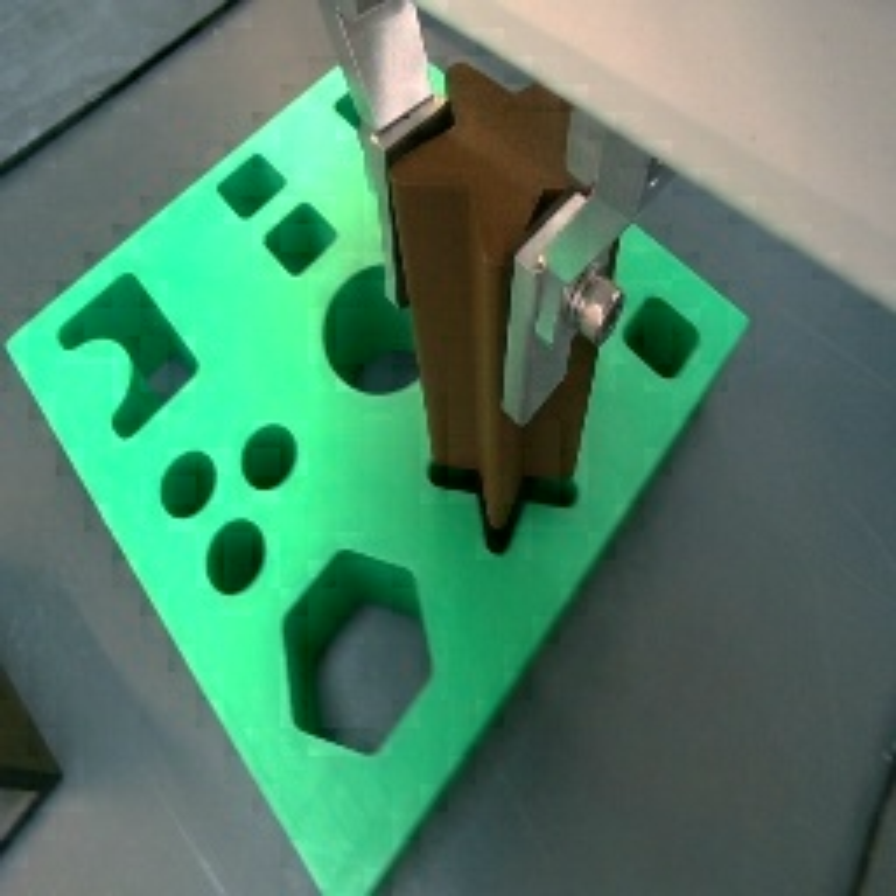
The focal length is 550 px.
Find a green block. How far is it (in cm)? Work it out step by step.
Position in the image: (208, 379)
Opposite edges: (72, 288), (559, 612)
Apparent size = √((559 − 72)² + (612 − 288)²) = 585 px
Actual size ≈ 24.0 cm
Depth = focal length × actual size / apparent size = 550 × 24.0 / 585 = 22.6 cm
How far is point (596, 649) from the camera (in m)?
0.233
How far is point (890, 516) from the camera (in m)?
0.253
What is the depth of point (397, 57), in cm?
12.7
